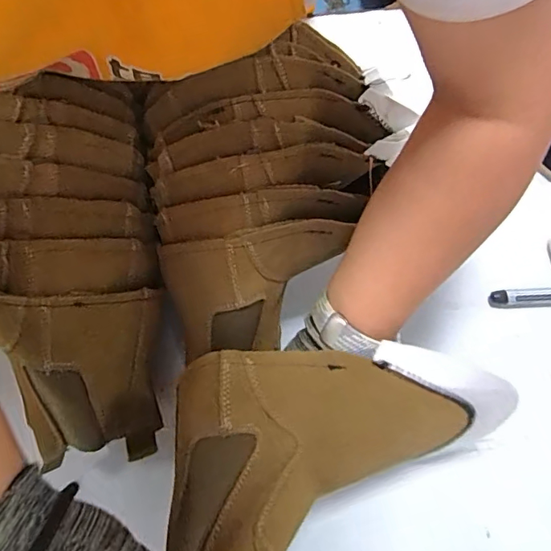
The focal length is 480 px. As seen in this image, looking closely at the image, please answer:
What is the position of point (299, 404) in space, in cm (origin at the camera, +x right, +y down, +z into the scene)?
(1.7, 8.9, 35.1)

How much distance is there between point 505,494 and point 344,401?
0.725ft

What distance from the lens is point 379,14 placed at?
0.565 metres

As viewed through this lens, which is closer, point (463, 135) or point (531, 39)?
point (531, 39)

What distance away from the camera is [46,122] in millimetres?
356

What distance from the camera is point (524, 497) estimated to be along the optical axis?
1.498 ft

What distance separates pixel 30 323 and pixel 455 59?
322mm

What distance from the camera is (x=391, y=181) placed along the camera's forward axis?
12.57 inches

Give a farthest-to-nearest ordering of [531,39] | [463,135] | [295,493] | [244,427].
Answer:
[295,493], [244,427], [463,135], [531,39]

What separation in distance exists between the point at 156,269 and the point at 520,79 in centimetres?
30.0

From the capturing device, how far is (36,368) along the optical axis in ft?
1.185

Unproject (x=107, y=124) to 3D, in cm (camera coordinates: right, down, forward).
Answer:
(-13.8, -12.4, 38.5)

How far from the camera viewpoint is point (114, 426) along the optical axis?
1.300ft

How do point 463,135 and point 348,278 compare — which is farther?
point 348,278

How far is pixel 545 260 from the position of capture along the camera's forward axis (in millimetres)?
503

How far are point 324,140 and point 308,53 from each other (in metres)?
0.080

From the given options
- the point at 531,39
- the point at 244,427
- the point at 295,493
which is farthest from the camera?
the point at 295,493

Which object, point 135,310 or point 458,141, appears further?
point 135,310

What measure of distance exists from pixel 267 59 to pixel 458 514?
0.434 meters

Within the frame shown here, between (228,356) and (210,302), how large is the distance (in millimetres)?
47

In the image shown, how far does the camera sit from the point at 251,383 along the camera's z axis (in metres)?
0.346

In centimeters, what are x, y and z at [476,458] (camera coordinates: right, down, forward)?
(18.6, 16.7, 46.9)

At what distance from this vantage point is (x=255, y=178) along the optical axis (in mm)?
355
